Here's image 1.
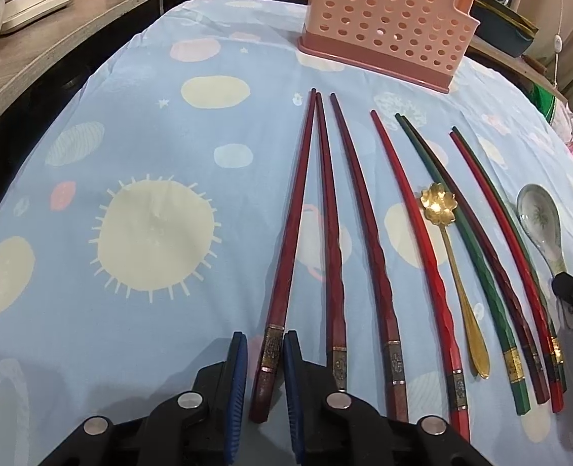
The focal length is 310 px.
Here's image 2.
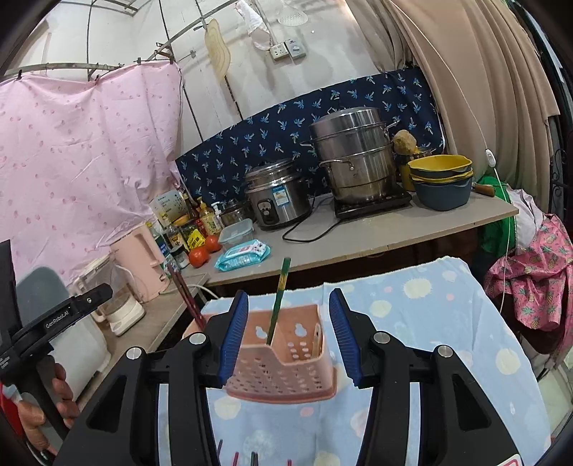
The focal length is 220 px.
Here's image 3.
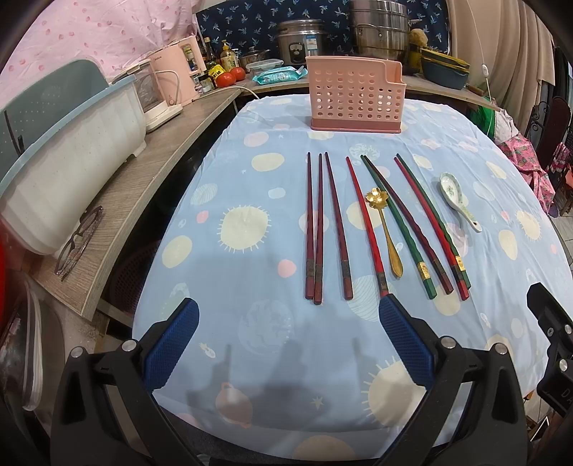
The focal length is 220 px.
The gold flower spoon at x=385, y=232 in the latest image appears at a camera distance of 9.0 inches.
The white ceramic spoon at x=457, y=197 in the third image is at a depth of 9.5 inches.
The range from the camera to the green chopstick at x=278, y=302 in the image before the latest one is 10.5 inches.
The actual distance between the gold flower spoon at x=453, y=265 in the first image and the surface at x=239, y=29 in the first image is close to 13.0 inches.
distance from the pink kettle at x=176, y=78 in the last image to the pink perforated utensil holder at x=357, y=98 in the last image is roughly 22.8 inches
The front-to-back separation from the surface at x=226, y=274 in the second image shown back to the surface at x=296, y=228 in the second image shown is 6.2 inches.
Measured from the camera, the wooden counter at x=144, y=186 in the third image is 11.3 inches away.
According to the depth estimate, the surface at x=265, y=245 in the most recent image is 9.5 inches from the camera.
